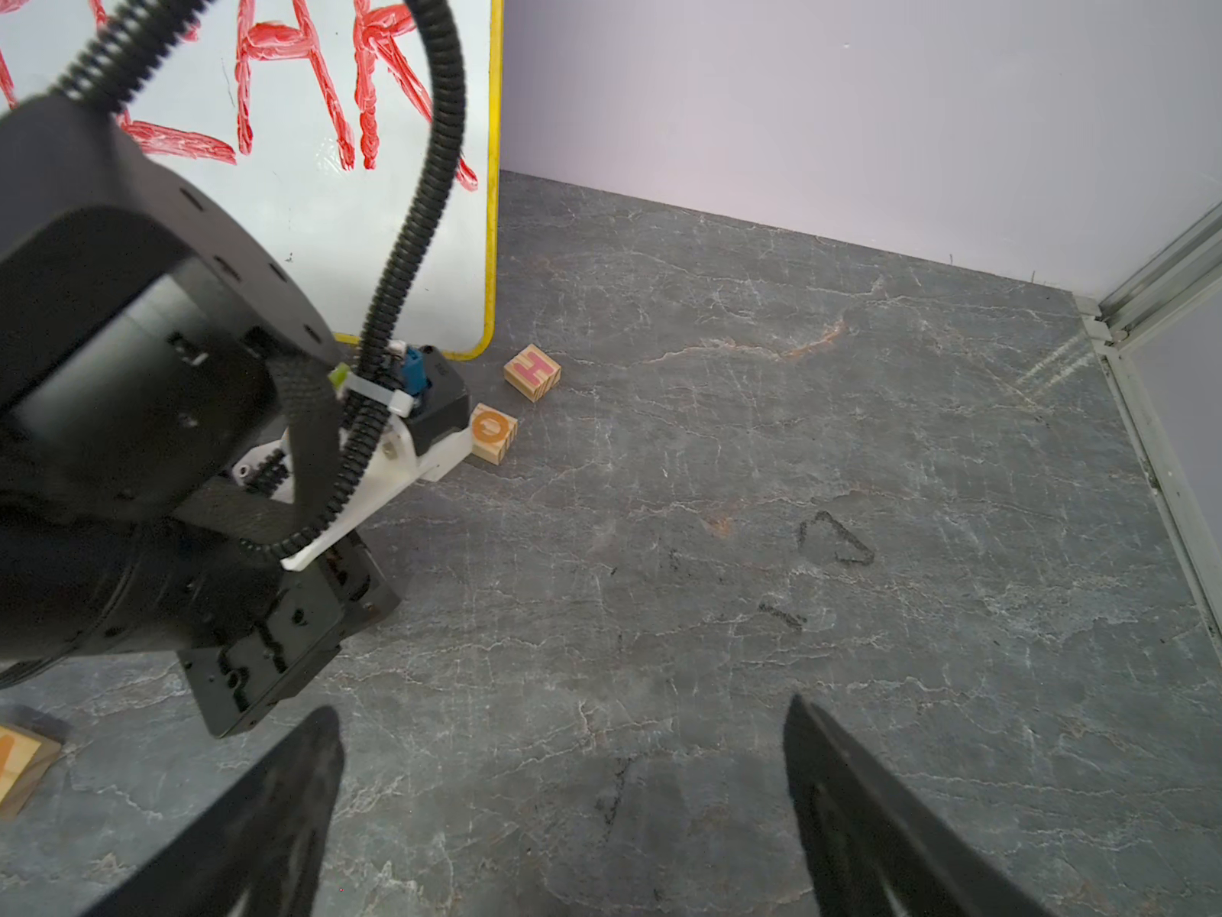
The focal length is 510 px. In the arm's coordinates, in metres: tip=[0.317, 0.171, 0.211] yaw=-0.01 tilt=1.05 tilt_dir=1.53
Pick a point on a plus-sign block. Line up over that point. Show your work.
Plus-sign block: at (535, 374)
Where the gripper would land: (544, 788)
Gap right in the picture ≈ -0.012 m
Gap up in the picture ≈ 0.236 m
Picture right, in the arm's axes = (cos(yaw), sin(yaw)) = (cos(-0.01), sin(-0.01)) = (1.000, -0.010)
Picture up, in the arm's axes = (-sin(yaw), cos(yaw)) = (0.010, 1.000)
Move = gap right × picture right + gap up × picture up = -0.012 × (1.000, -0.010) + 0.236 × (0.010, 1.000) = (-0.010, 0.236) m
New position = tip + move = (0.317, 0.171) + (-0.010, 0.236) = (0.307, 0.407) m
Distance to move = √((-0.010)² + 0.236²) = 0.236 m
Lined up to begin with (within 0.02 m)? 0.236 ≥ 0.02, so no
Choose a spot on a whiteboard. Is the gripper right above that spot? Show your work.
Whiteboard: at (305, 150)
Where the gripper would land: (544, 788)
Gap right in the picture ≈ -0.152 m
Gap up in the picture ≈ 0.296 m
Picture right, in the arm's axes = (cos(yaw), sin(yaw)) = (cos(-0.01), sin(-0.01)) = (1.000, -0.010)
Picture up, in the arm's axes = (-sin(yaw), cos(yaw)) = (0.010, 1.000)
Move = gap right × picture right + gap up × picture up = -0.152 × (1.000, -0.010) + 0.296 × (0.010, 1.000) = (-0.149, 0.298) m
New position = tip + move = (0.317, 0.171) + (-0.149, 0.298) = (0.168, 0.469) m
Distance to move = √((-0.149)² + 0.298²) = 0.333 m
Lined up (within 0.02 m)? 0.333 ≥ 0.02, so no
